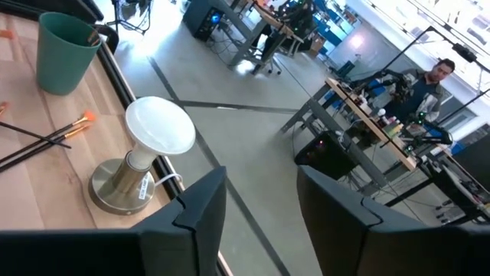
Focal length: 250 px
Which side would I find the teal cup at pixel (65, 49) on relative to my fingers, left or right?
left

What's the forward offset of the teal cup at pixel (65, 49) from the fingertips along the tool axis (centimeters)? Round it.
31

